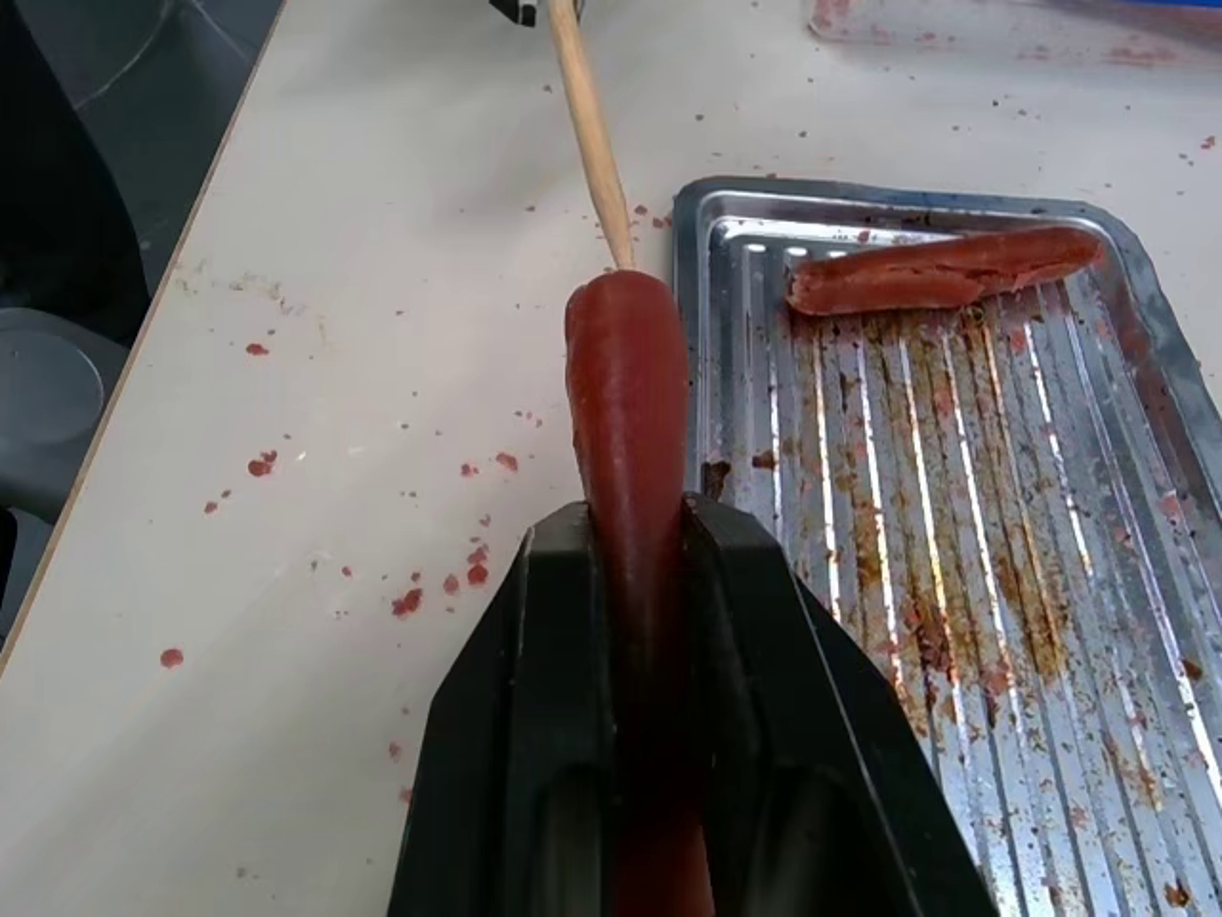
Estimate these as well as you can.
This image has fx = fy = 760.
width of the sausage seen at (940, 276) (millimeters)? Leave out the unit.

18

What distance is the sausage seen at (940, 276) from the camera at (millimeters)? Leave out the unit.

204

